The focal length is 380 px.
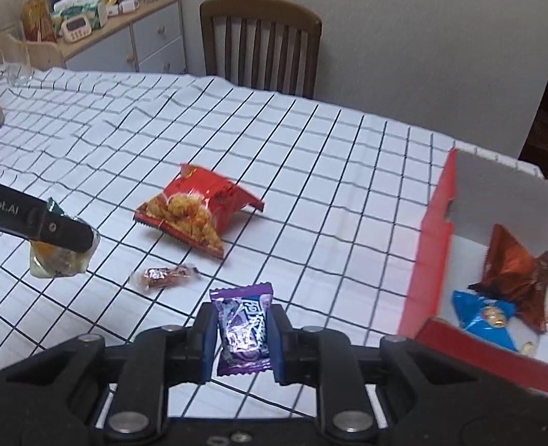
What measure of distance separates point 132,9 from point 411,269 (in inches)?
43.85

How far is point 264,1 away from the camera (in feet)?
3.46

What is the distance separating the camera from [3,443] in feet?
0.13

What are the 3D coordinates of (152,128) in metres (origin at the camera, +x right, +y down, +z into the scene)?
(-0.183, -0.145, 0.546)

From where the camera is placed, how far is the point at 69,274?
228 mm

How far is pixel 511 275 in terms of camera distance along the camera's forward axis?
1.025 ft

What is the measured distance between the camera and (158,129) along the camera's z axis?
0.54 metres

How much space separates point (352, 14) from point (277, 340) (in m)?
1.20

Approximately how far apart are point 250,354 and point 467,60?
4.079ft

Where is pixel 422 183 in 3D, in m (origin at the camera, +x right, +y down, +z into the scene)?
(0.198, -0.052, 0.477)

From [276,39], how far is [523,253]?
1073 mm

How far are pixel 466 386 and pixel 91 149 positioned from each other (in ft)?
1.81

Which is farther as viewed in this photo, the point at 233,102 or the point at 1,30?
the point at 1,30

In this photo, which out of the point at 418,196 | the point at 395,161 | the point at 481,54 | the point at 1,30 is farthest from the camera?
the point at 481,54

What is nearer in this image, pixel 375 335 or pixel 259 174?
pixel 375 335

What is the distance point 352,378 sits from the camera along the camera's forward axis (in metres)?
0.07

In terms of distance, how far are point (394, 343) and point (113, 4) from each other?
1281 millimetres

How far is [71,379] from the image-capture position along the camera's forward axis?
0.213 ft

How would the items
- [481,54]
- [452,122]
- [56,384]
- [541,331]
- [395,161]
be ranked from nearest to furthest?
[56,384], [541,331], [395,161], [481,54], [452,122]

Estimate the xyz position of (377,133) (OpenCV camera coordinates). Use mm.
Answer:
(157, -134, 551)

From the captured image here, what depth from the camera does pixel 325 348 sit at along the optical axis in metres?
0.09

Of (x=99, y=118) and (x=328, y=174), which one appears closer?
(x=328, y=174)

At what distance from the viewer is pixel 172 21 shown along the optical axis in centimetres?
114.9
